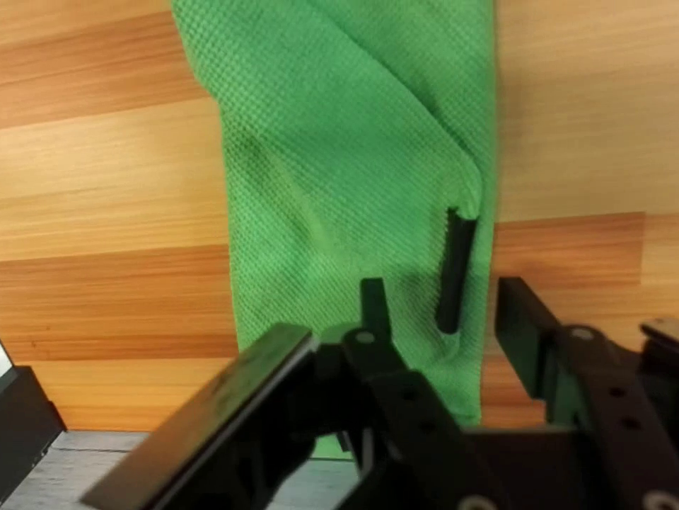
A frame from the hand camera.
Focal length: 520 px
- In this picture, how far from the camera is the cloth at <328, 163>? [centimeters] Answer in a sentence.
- I'd say 18.3 centimetres.
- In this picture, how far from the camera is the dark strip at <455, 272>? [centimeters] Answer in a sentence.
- I'd say 19.0 centimetres.
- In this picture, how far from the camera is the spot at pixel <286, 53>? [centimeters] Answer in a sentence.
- I'd say 17.1 centimetres.
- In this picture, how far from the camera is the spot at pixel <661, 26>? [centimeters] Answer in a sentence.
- I'd say 15.6 centimetres.
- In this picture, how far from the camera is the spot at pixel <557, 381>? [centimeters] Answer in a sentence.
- I'd say 12.2 centimetres.
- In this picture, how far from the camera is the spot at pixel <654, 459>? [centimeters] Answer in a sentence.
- I'd say 7.5 centimetres.
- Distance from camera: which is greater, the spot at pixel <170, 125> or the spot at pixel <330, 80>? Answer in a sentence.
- It would be the spot at pixel <170, 125>.
